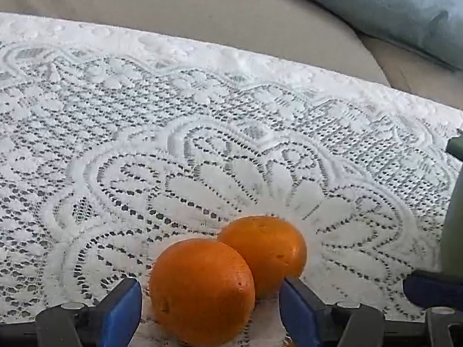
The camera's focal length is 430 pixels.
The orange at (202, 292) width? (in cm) Close to 4.2 cm.
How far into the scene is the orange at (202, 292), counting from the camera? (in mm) Its depth is about 162 mm.
